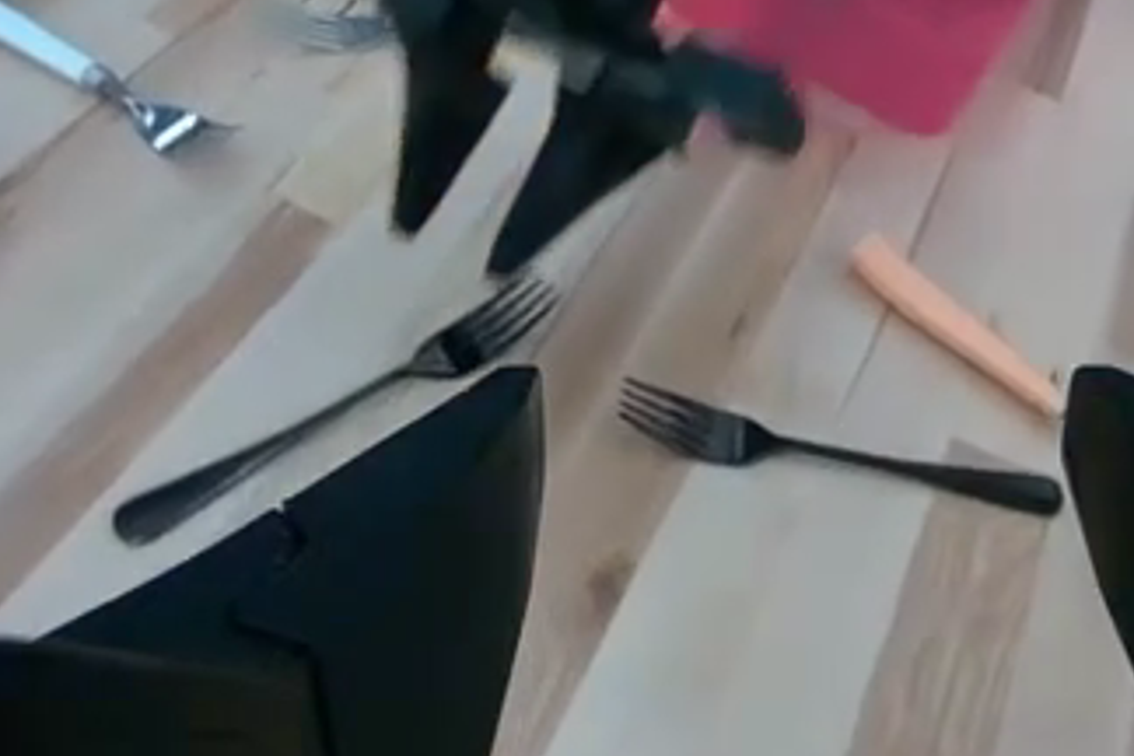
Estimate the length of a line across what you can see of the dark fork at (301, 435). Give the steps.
Actual size: about 17.8 cm
Edge pixels: (123, 537), (555, 291)
Size in pixels = sqrt((555 - 123)^2 + (537 - 291)^2) = 497 px
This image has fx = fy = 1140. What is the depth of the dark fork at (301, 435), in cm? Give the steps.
Distance from the camera = focal length * actual size / size in pixels = 1140 * 17.8 / 497 = 40.8 cm
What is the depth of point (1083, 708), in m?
0.391
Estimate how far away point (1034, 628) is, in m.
0.408
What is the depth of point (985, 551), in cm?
42.5
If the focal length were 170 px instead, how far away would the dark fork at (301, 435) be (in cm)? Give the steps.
Distance from the camera = focal length * actual size / size in pixels = 170 * 17.8 / 497 = 6.1 cm
